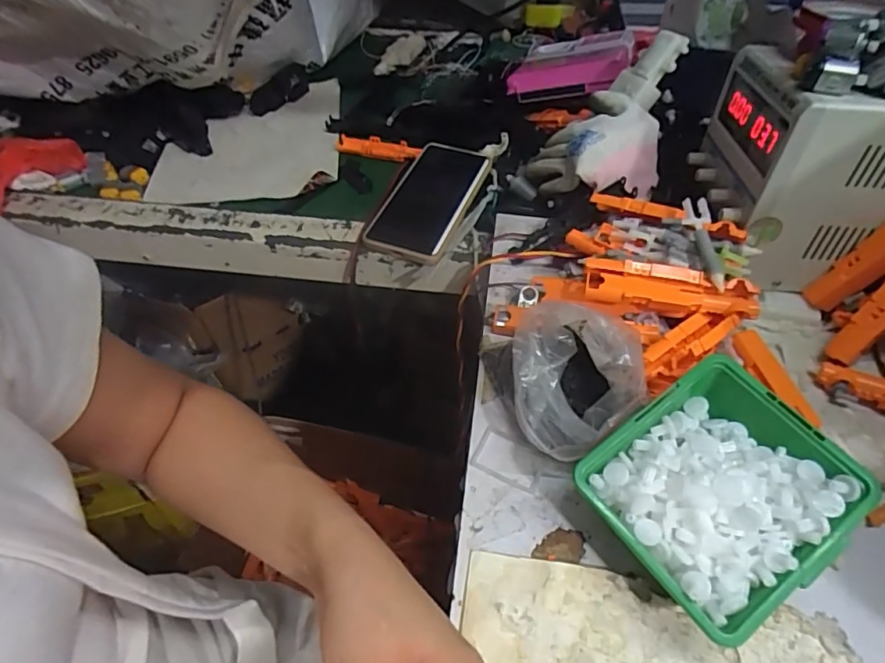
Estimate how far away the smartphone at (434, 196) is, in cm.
55.7
